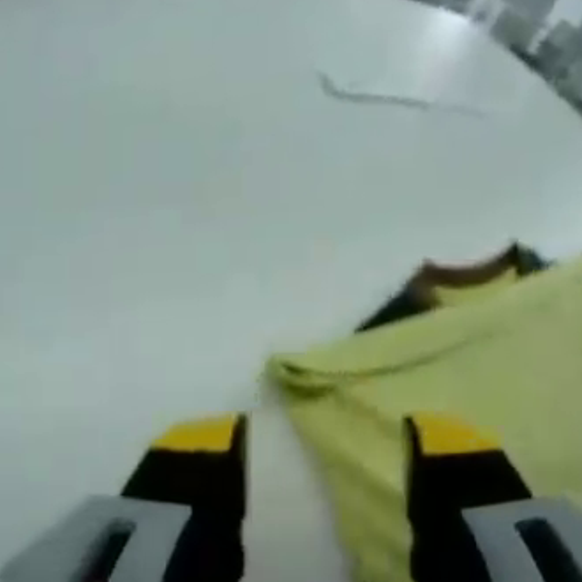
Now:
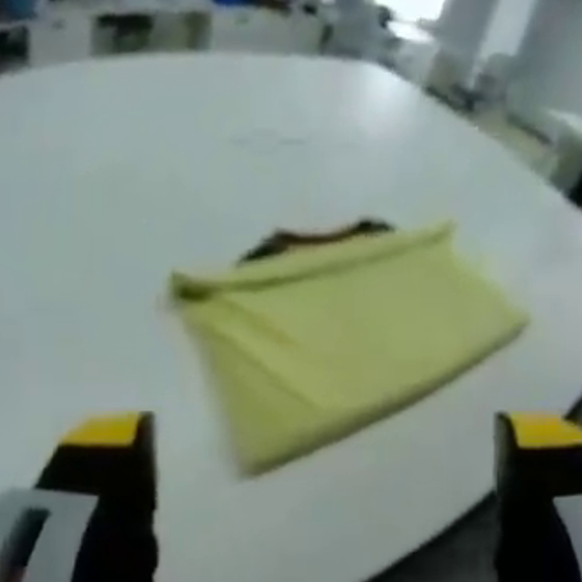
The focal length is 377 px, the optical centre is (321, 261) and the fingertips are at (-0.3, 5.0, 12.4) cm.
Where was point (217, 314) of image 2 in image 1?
[336, 419]
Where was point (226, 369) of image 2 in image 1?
[344, 496]
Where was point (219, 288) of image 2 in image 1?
[339, 383]
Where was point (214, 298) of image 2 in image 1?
[331, 396]
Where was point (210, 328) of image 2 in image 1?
[327, 443]
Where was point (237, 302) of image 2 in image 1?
[362, 399]
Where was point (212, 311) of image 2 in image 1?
[329, 414]
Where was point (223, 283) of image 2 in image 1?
[344, 373]
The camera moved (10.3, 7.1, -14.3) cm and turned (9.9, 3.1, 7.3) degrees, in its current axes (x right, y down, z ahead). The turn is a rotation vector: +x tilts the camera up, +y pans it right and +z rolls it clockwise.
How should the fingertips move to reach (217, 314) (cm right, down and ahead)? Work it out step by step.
In image 1: (336, 419)
Lens distortion: small
With the camera's turn undone = (336, 419) rotated by (-9.9, -3.1, -7.3) degrees = (342, 500)
Disparity in y = 500 - 314 = 186 px
Pixels from centre = 500 - 261 = 239 px
Depth = (focal length * move down - pixels from centre * move ahead) / disparity = (377 * 7.1 - 239 * (-14.3)) / 186 = (2676.7 - (-3417.7)) / 186 = 6094.4 / 186 = 32.8 cm
Right of the camera ~ -9.4 cm
Down from the camera ~ 4.8 cm
From the fingertips = (right, down, depth) - fingertips = (-9.4, 4.8, 32.8) - (-0.3, 5.0, 12.4) = (-9.1, -0.2, 20.4) cm
Would the fingertips close on that exact spot? no
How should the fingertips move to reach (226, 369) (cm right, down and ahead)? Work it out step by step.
In image 1: (344, 496)
Lens distortion: too large to triangulate
Depth ~ 28.1 cm
Right of the camera ~ -7.5 cm
Down from the camera ~ 8.5 cm
From the fingertips = (right, down, depth) - fingertips = (-7.5, 8.5, 28.1) - (-0.3, 5.0, 12.4) = (-7.2, 3.5, 15.7) cm
Would the fingertips close on that exact spot? no
